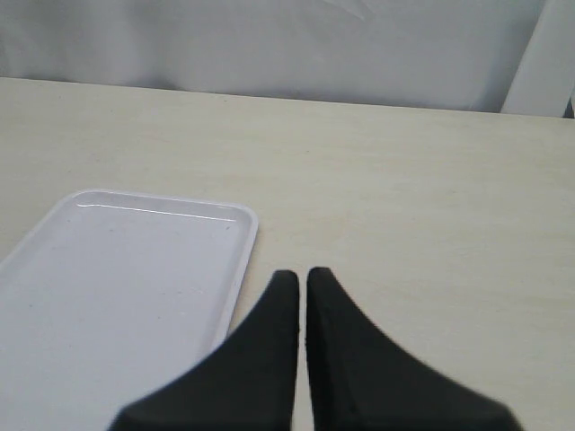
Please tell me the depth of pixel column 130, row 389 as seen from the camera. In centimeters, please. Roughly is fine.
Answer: 29
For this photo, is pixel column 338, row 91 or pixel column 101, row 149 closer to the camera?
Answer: pixel column 101, row 149
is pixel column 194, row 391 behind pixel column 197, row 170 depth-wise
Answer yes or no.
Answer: No.
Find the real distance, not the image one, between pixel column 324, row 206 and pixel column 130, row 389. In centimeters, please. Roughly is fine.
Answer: 24
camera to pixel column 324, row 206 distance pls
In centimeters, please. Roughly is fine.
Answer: 45
